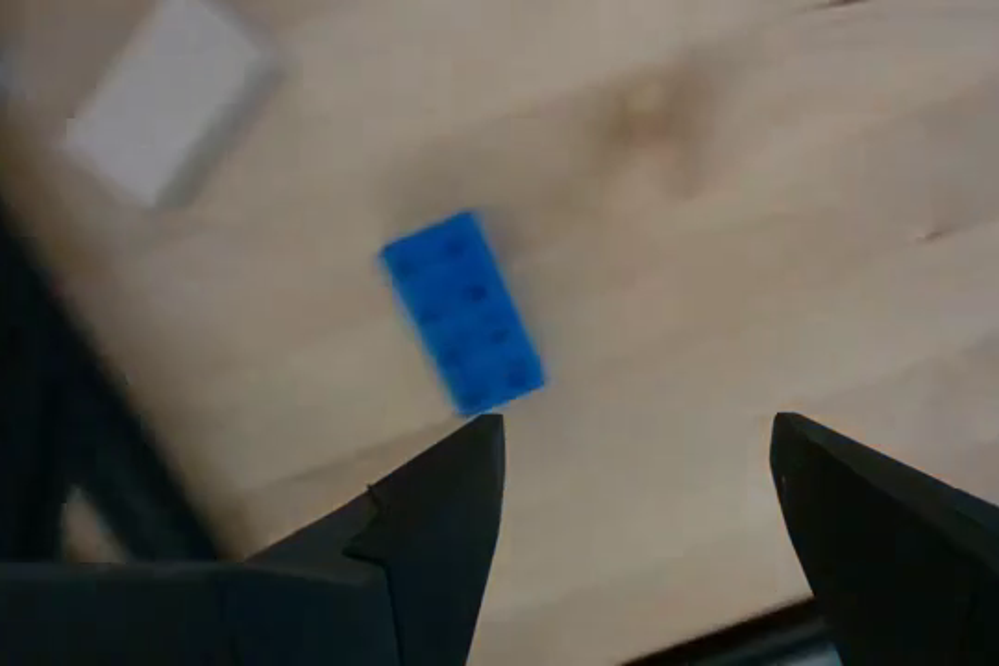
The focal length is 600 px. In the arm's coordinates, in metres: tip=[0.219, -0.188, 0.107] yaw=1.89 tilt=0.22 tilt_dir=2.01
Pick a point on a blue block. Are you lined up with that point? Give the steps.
Blue block: at (463, 337)
Going straight down, the gripper lands at: (530, 284)
Gap right in the picture ≈ -0.027 m
Gap up in the picture ≈ -0.013 m
Picture right, in the arm's axes = (cos(yaw), sin(yaw)) = (cos(1.89), sin(1.89)) = (-0.314, 0.949)
Picture up, in the arm's axes = (-sin(yaw), cos(yaw)) = (-0.949, -0.314)
Move = gap right × picture right + gap up × picture up = -0.027 × (-0.314, 0.949) + (-0.013) × (-0.949, -0.314) = (0.021, -0.022) m
New position = tip + move = (0.219, -0.188) + (0.021, -0.022) = (0.240, -0.210) m
Distance to move = √(0.021² + (-0.022)²) = 0.030 m
Lined up (within 0.02 m)? 0.030 ≥ 0.02, so no
